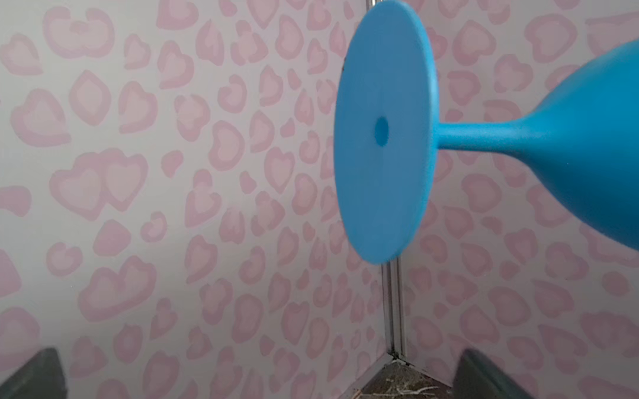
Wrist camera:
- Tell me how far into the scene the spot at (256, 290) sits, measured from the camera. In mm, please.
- approximately 677 millimetres
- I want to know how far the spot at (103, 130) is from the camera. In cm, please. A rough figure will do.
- approximately 45 centimetres
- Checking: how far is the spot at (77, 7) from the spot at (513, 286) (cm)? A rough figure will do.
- approximately 85 centimetres
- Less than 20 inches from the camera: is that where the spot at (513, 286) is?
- no
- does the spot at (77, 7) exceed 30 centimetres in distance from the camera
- yes
